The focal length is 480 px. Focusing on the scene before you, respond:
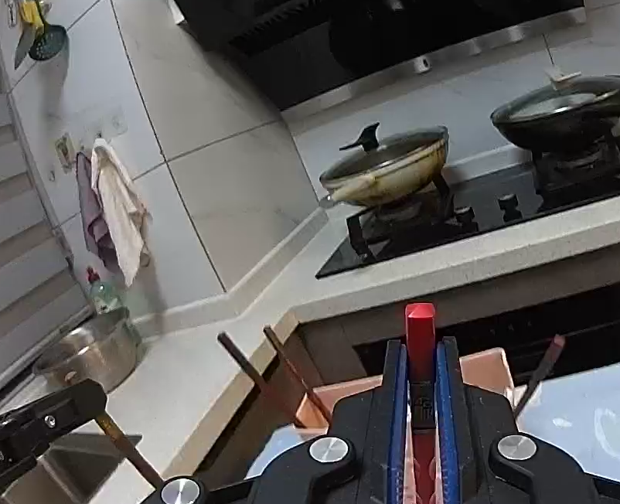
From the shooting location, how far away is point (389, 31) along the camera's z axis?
110.7cm

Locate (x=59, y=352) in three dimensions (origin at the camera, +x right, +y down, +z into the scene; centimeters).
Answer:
(-57.8, 22.3, 96.6)

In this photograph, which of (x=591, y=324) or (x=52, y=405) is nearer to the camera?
(x=52, y=405)

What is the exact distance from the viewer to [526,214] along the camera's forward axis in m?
0.837

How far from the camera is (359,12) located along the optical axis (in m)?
1.080

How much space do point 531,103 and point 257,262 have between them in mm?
734

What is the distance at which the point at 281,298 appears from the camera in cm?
101.7

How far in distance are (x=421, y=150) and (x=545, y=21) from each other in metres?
0.508

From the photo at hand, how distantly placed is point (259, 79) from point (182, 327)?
681 millimetres

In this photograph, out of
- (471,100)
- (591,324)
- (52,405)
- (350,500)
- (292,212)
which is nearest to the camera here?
(350,500)

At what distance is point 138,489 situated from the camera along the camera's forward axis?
21.63 inches

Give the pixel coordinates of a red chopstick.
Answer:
[422, 329]

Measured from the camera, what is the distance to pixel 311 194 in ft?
4.831

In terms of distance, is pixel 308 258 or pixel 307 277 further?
pixel 308 258

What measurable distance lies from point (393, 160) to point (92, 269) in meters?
0.777

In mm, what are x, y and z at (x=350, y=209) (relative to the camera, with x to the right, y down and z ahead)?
(123, -130, 1456)

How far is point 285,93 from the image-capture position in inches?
51.49

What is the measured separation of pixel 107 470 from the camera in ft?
2.157
